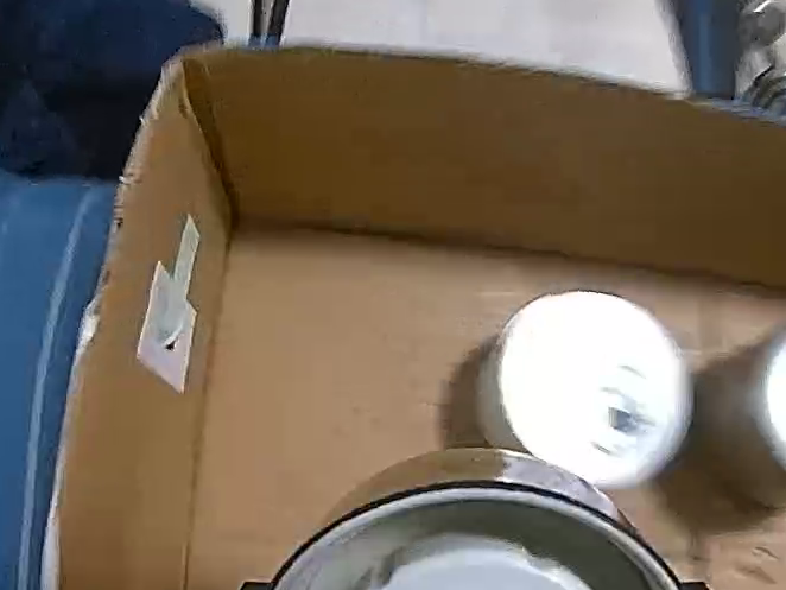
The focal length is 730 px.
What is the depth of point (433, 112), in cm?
20.3
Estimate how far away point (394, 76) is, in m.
0.19
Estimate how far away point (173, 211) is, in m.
0.20
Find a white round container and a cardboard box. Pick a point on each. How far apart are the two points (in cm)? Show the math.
White round container: pixel (587, 386), depth ≈ 24.2 cm
Cardboard box: pixel (376, 209), depth ≈ 25.8 cm
Offset in the image plane ≈ 9.8 cm
Depth offset = 25.8 − 24.2 = 1.6 cm
Distance = √(offset in the image plane² + depth offset²) = √(9.8² + 1.6²) = 9.9 cm
